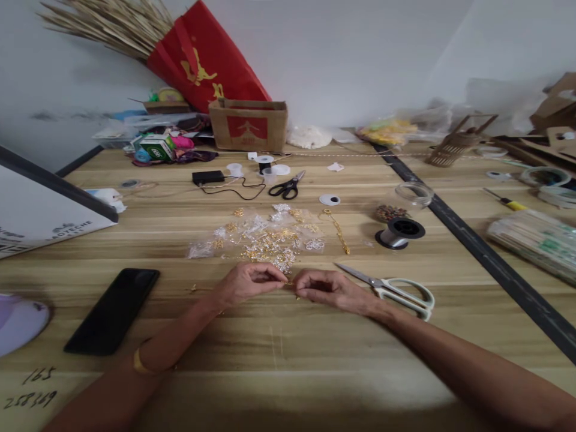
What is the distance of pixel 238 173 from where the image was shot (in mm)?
604

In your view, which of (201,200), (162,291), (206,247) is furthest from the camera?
(201,200)

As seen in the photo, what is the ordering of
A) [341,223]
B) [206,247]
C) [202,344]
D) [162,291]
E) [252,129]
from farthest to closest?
[252,129] > [341,223] > [206,247] > [162,291] > [202,344]

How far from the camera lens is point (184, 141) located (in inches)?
28.28

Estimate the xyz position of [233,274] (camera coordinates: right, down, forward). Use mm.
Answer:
(-85, 119, 276)

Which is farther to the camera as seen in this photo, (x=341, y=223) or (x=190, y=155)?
(x=190, y=155)

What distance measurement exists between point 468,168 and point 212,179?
0.854 m

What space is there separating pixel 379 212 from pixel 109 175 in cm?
86.8

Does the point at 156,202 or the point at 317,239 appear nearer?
the point at 317,239

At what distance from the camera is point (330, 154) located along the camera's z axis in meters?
0.734

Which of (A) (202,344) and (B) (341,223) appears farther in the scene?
(B) (341,223)

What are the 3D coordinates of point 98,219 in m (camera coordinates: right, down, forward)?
(-0.447, 0.009, 0.408)

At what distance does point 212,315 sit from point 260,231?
23.5 cm

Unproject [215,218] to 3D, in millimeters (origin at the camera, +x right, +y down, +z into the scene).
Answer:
(-187, 8, 464)

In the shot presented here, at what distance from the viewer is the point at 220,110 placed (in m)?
0.587

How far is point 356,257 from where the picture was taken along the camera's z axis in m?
0.396

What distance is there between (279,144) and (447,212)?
0.595m

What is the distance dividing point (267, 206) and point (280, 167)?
229 millimetres

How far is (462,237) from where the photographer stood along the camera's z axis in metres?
0.450

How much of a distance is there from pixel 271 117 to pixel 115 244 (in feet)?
2.140

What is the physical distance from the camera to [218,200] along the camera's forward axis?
0.520 metres

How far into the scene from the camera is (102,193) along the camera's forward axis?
48.9 centimetres

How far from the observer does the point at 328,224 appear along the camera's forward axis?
1.519ft
